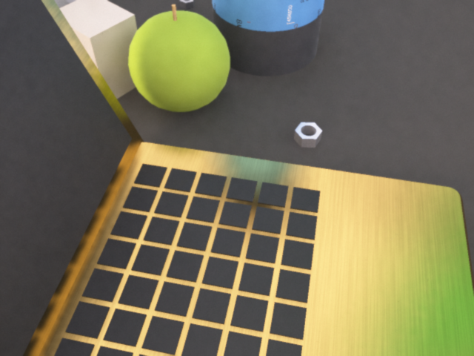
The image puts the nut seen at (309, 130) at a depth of 32.8 centimeters.
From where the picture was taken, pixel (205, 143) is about 32.5 centimeters away.
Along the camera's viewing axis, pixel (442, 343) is 22.0 centimeters out.
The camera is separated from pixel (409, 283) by 24.1 centimeters.
